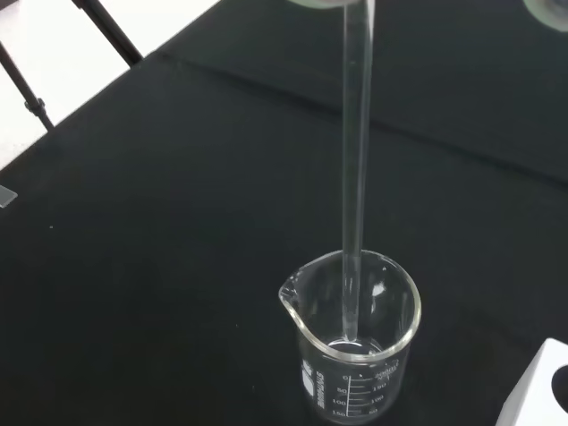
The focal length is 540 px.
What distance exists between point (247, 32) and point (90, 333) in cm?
40.8

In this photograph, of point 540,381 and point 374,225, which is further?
point 374,225

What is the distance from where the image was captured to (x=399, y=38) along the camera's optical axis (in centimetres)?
62.4

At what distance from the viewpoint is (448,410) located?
13.48 inches

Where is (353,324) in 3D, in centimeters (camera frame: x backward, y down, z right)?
(-35.3, 7.2, 4.5)

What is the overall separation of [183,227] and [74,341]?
121mm

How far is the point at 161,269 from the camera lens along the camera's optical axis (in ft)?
1.405

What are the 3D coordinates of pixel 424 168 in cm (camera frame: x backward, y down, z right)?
(-48.4, -3.9, 12.4)

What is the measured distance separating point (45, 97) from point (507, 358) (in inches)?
40.94

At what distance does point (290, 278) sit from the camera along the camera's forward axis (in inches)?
11.95

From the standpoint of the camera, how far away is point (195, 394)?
0.360 meters

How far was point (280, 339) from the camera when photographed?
0.382 meters

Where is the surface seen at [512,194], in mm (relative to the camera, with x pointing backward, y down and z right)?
(-457, -15, 191)

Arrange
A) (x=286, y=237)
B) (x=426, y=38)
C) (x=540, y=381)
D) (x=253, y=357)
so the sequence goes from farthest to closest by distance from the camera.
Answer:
(x=426, y=38) > (x=286, y=237) > (x=253, y=357) > (x=540, y=381)

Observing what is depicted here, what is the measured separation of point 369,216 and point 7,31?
0.916 m

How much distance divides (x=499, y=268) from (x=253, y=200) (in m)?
0.204

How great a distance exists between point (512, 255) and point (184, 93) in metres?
0.359

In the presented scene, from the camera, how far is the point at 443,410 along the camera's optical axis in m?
0.343

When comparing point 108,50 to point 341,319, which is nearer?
point 341,319

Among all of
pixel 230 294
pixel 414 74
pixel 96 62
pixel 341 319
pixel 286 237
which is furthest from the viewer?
pixel 96 62

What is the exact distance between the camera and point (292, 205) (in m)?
0.465

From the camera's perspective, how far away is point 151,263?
1.422 ft

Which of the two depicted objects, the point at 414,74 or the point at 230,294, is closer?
the point at 230,294
